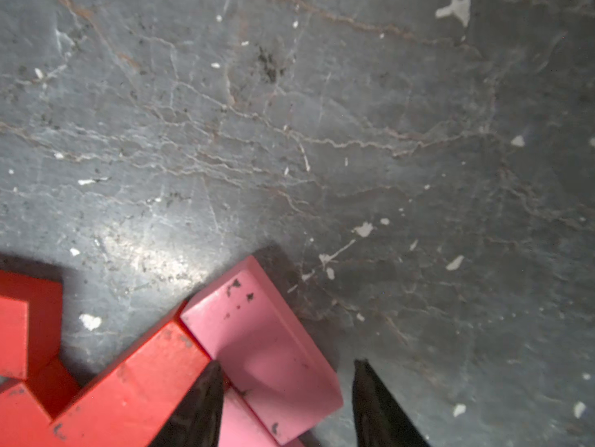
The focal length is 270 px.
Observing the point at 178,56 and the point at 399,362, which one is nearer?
the point at 178,56

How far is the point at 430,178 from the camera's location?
9.9 centimetres

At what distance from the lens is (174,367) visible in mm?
98

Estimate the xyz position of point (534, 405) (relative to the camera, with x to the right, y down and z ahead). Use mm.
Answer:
(100, 71, 120)

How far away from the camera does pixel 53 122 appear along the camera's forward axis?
93 mm

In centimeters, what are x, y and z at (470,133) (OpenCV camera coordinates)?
(6.0, -2.9, 9.6)

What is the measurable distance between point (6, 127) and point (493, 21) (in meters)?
0.168

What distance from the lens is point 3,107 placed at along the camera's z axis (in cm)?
9.2

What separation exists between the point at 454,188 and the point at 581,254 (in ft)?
0.182

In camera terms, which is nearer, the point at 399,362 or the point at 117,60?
the point at 117,60

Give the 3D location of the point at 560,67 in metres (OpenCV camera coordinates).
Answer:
(0.088, -0.049, 0.092)

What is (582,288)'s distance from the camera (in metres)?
0.109

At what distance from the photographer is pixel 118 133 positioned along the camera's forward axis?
9.5cm

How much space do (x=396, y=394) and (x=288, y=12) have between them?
5.56 inches

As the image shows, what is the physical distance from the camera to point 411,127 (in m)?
0.096

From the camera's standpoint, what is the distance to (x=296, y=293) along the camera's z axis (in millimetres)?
108

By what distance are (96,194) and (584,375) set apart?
204 mm

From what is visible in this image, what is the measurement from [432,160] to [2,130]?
0.152 meters

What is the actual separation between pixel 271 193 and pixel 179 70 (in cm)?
4.9

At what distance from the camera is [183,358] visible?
0.318ft
